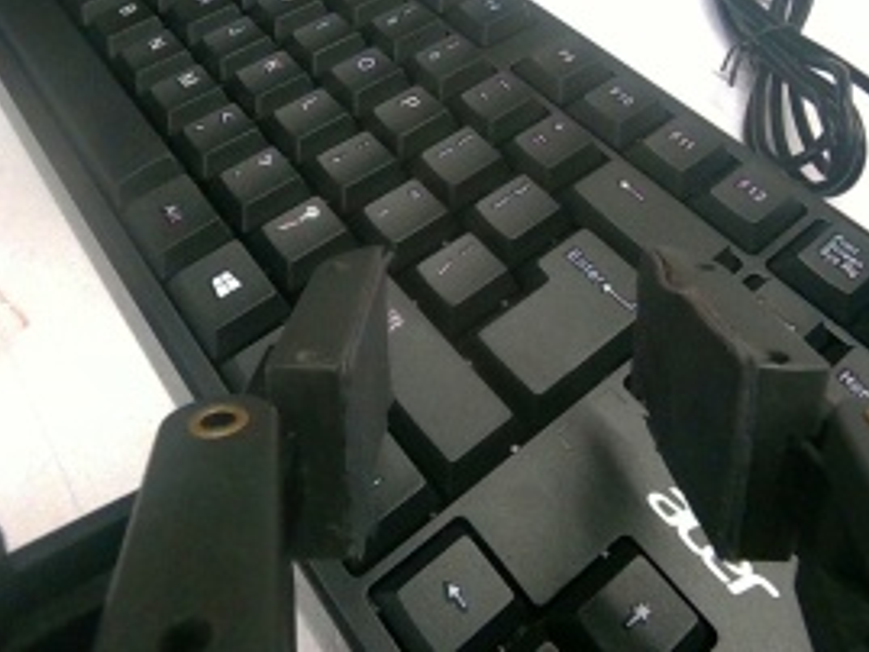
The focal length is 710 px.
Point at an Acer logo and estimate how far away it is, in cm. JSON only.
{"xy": [741, 579], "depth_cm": 10.9}
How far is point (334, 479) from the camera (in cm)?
7.4
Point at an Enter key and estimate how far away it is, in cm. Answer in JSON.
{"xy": [550, 350], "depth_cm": 12.8}
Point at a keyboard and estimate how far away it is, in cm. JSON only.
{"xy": [302, 95], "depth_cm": 17.3}
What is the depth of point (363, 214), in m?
0.148
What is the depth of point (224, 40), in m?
0.182
